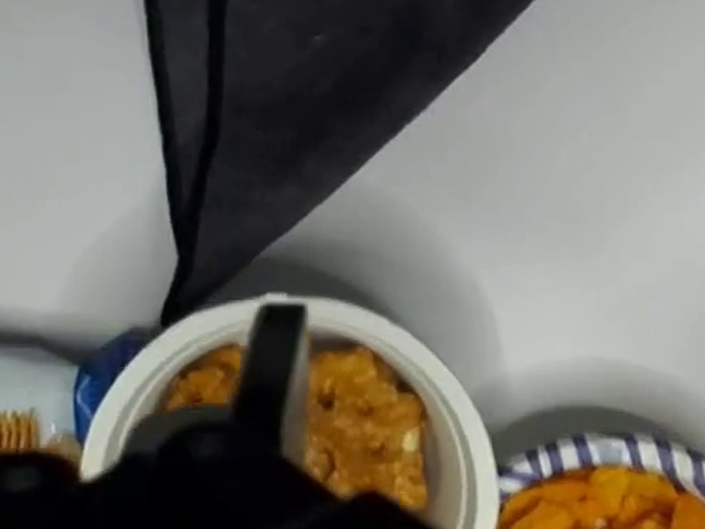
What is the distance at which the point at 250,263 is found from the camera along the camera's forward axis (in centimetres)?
42.7

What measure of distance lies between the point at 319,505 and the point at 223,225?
12.68 inches

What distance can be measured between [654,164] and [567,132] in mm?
38

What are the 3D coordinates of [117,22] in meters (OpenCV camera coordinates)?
(-0.092, -0.096, 0.411)

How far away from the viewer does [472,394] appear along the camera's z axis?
0.440 meters

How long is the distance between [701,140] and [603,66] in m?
0.050

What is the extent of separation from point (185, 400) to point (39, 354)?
0.067 metres

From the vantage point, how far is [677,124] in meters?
0.415

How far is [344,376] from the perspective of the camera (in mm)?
421

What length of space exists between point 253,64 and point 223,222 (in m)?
0.063

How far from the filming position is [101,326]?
43.9 cm

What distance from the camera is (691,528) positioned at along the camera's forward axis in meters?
0.432

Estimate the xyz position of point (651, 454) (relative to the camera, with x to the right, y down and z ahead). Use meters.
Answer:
(0.124, 0.078, 0.429)

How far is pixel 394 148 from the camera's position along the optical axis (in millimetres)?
418

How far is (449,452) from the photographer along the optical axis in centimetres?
40.9

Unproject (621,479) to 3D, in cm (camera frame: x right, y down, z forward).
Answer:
(11.2, 8.9, 43.2)

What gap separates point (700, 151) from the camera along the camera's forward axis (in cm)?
41.7

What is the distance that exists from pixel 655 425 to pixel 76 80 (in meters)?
0.279
